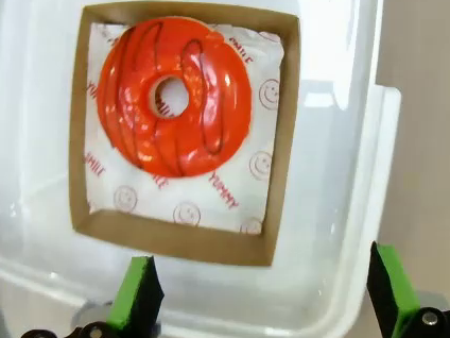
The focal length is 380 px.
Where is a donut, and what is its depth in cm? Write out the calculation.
Location: (189, 144)
Edge pixels: (174, 17), (174, 176)
Size in pixels = 176 - 17 = 159 px
Physical size ≈ 8.9 cm
Depth = focal length * physical size / size in pixels = 380 * 8.9 / 159 = 21.3 cm
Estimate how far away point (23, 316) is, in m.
0.303
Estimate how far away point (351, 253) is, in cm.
21.8
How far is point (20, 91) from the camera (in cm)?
26.5
